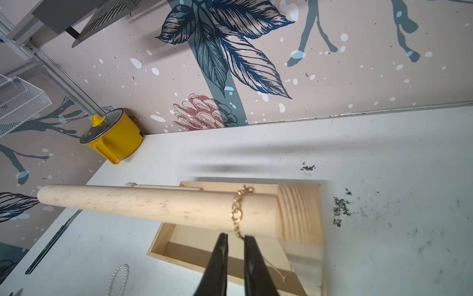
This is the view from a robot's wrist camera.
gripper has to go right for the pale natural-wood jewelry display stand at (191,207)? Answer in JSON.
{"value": false}
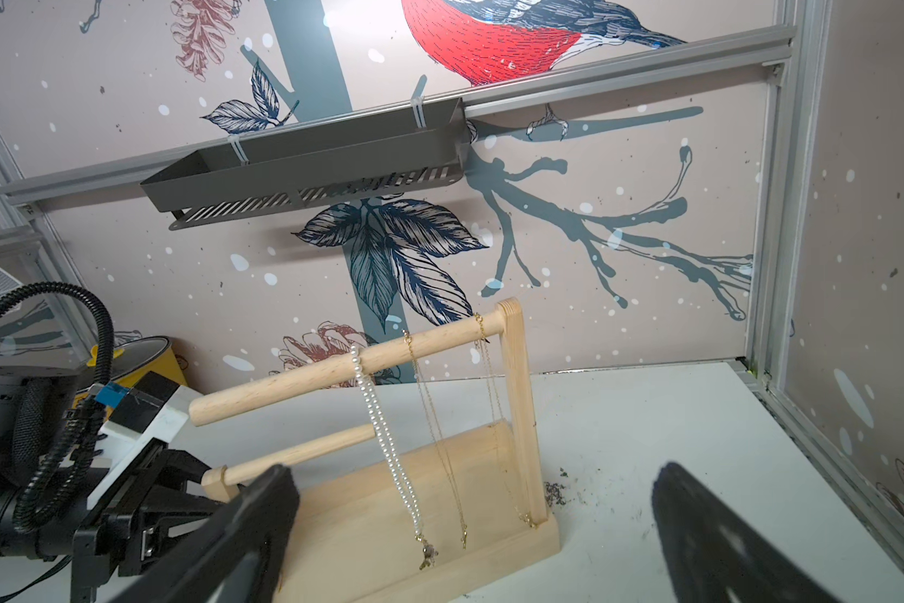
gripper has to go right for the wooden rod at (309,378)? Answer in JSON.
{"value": false}
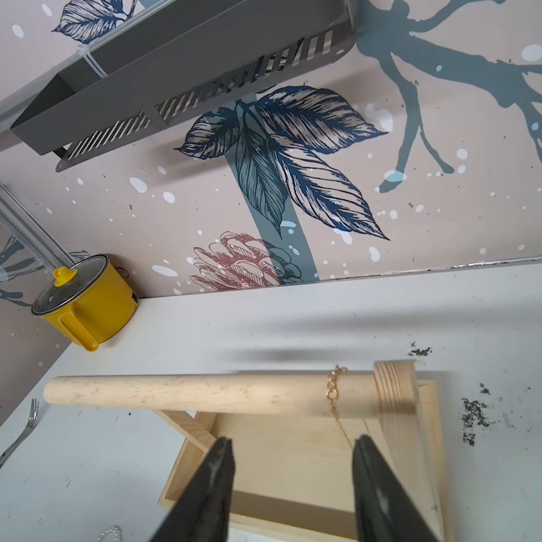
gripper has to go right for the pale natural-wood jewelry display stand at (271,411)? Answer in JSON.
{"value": false}
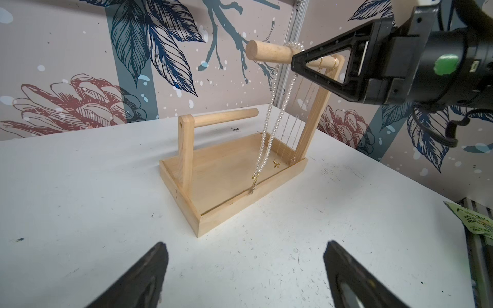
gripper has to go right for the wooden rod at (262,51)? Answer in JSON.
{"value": true}
